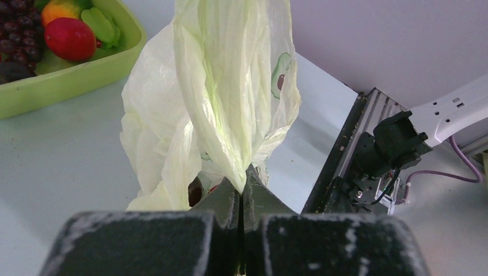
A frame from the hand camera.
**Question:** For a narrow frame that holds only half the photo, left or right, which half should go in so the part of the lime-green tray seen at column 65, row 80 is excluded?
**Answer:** right

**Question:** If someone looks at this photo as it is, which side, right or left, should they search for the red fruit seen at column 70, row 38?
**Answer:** left

